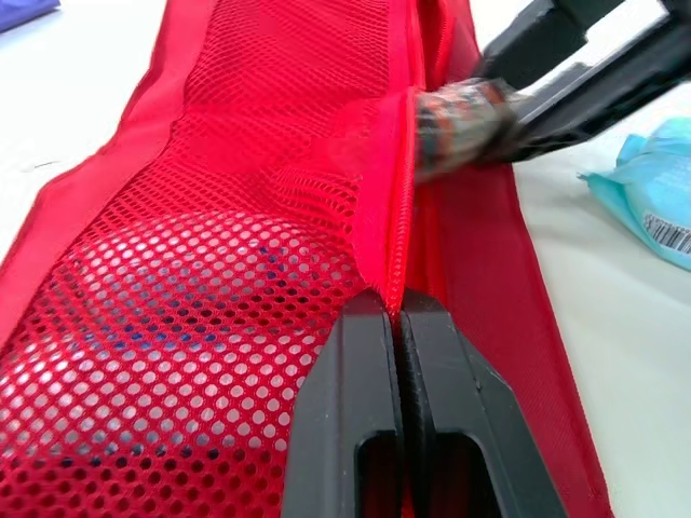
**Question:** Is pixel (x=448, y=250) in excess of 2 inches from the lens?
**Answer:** Yes

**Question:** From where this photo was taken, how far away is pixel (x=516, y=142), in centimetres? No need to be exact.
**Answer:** Close to 16 centimetres.

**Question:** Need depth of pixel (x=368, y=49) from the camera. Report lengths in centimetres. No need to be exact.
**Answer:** I'd estimate 19 centimetres.

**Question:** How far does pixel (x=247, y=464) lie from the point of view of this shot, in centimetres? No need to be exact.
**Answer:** Roughly 9 centimetres.

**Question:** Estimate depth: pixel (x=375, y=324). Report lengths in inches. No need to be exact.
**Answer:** Roughly 3 inches.

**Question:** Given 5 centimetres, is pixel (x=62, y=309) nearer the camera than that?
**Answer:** No

